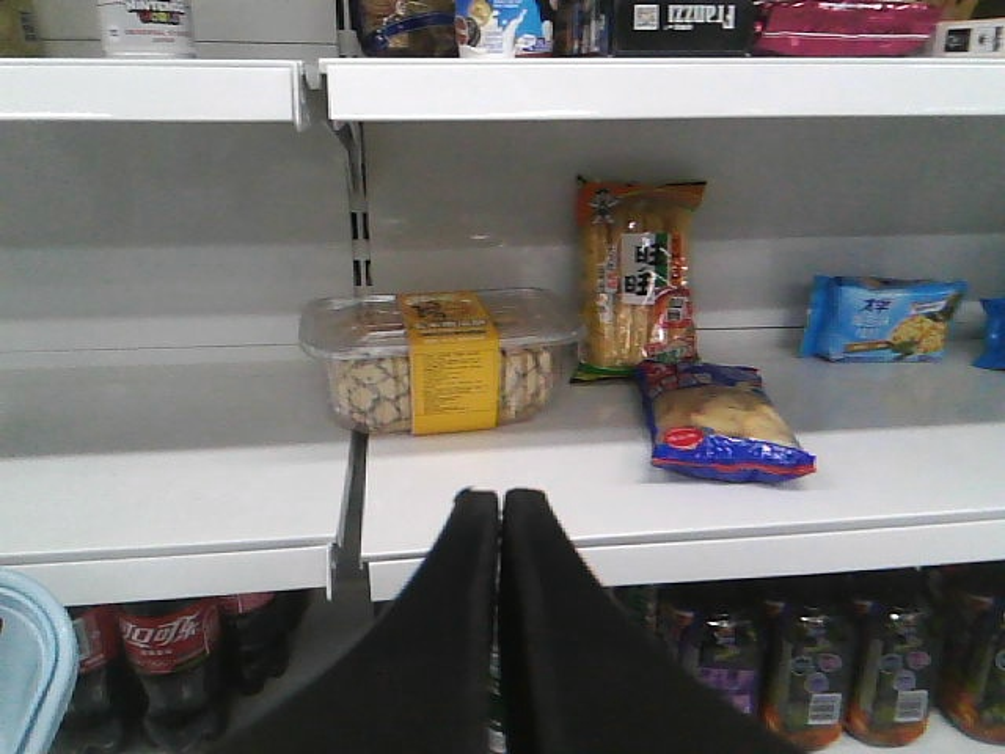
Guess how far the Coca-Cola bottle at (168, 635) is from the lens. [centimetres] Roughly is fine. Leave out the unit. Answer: 60
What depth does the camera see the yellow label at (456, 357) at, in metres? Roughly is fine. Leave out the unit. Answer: 0.62
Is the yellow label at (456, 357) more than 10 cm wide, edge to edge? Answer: no
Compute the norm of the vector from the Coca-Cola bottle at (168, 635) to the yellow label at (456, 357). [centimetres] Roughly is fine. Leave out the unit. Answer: 31
